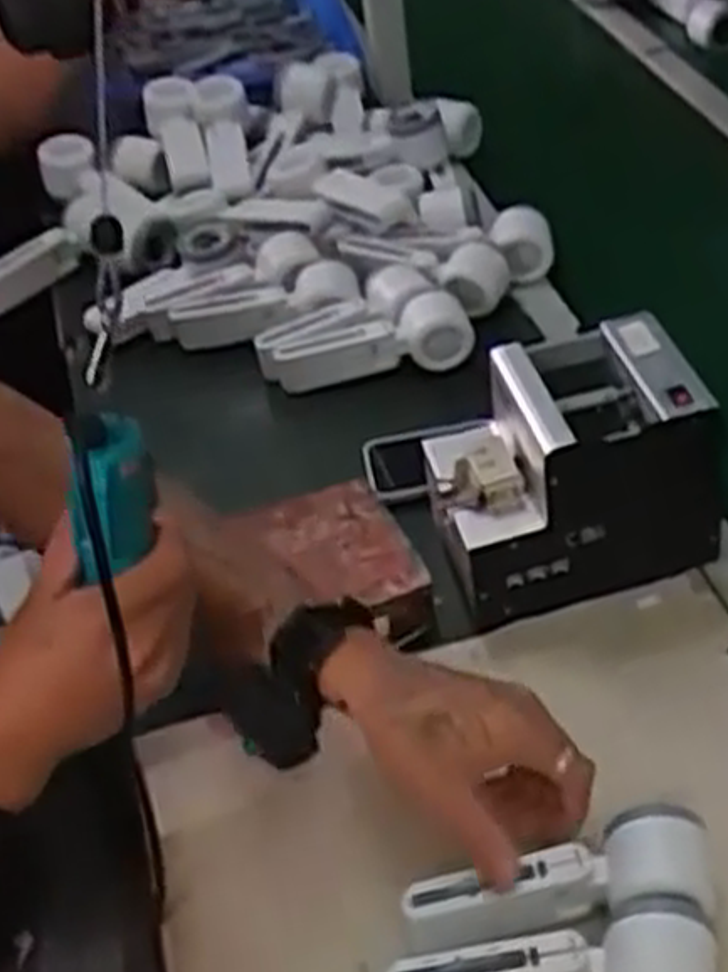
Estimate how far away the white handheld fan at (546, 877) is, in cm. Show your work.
Edges: (402, 894), (710, 859)
Actual span ~ 17.3 cm
Apparent span = sqrt((710 - 402)**2 + (894 - 859)**2) = 310 px
Focal length ~ 1280 px
Depth = focal length * actual span / apparent span = 1280 * 17.3 / 310 = 71.4 cm
